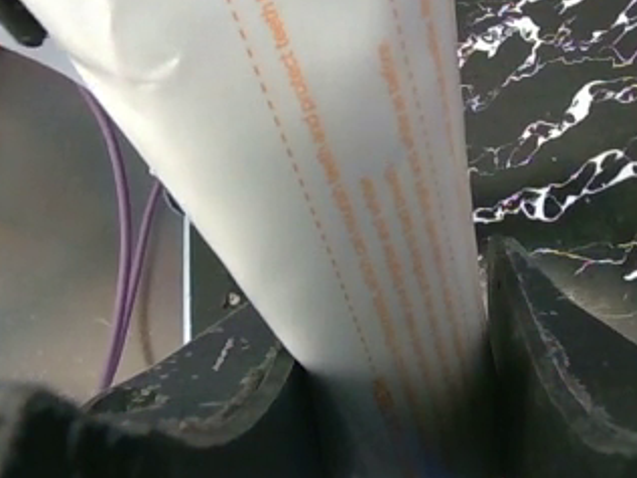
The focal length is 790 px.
Q1. Tell me which of the spot at [5, 341] and the spot at [398, 239] sits nearer to the lens.
A1. the spot at [398, 239]

Q2. distance the spot at [5, 341] and the spot at [575, 460]
A2. 76.0 cm

Q3. distance from camera to the spot at [446, 277]?
A3. 9.4 cm

Q4. distance from camera to the spot at [575, 460]?
A4. 7.4 cm

Q5. Give me the range from the camera to the spot at [188, 3].
A5. 6.5 cm

Q6. What depth does the camera see the spot at [1, 97] at?
A6. 88.8 cm

Q7. Quick one: depth of the spot at [31, 232]?
A7. 79.5 cm

